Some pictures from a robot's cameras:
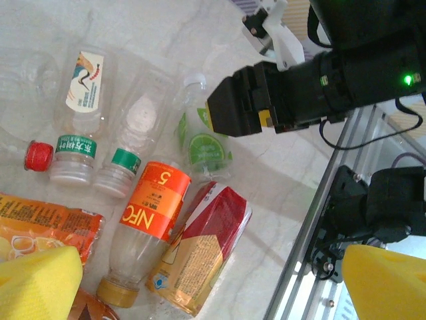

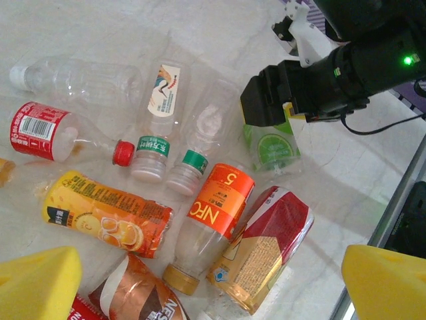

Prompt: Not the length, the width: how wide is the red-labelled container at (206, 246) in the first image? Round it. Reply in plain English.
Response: The red-labelled container at (206, 246) in the first image has a width of 6 cm.

